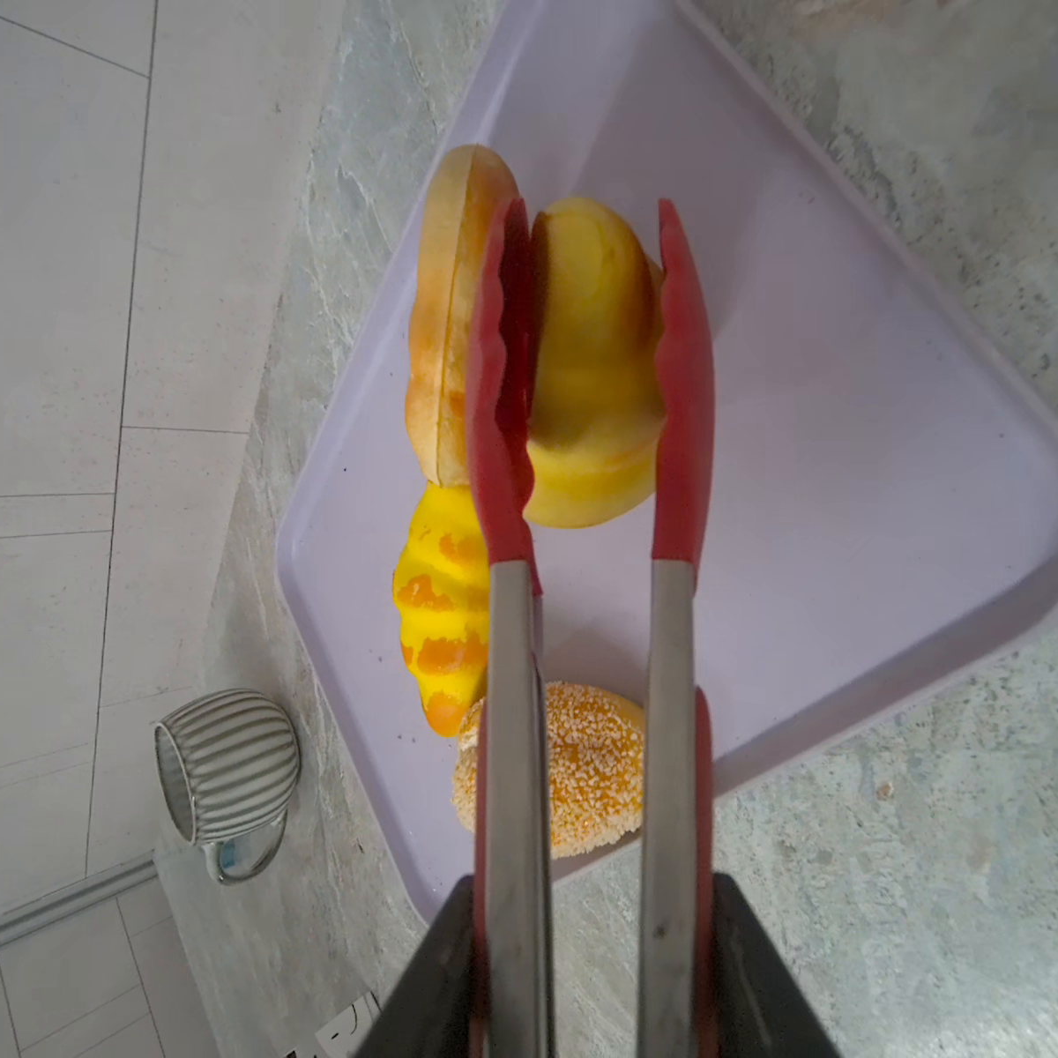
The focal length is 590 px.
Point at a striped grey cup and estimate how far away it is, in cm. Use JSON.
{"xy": [226, 761], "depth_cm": 41.4}
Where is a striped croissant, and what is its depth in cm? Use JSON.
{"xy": [442, 605], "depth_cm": 25.8}
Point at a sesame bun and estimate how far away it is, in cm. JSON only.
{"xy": [583, 770], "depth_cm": 20.9}
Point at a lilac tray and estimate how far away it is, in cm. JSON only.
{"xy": [876, 459], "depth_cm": 17.2}
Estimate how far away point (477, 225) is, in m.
0.176
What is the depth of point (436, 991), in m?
0.069
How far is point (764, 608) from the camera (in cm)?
20.1
